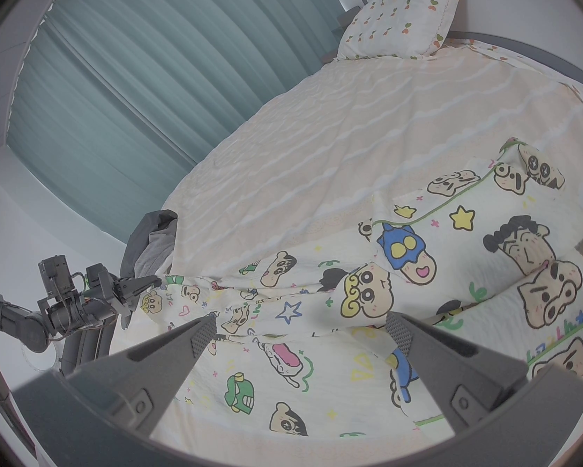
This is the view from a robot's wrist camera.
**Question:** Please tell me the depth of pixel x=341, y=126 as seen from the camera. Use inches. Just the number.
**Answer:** 12.6

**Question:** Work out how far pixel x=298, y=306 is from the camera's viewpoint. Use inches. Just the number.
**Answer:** 6.3

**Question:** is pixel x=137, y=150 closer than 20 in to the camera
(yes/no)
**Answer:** No.

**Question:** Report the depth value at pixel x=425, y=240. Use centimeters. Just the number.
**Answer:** 12.2

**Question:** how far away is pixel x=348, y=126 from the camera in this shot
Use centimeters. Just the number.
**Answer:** 30.7

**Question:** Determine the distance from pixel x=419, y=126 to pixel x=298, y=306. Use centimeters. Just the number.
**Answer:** 28.5

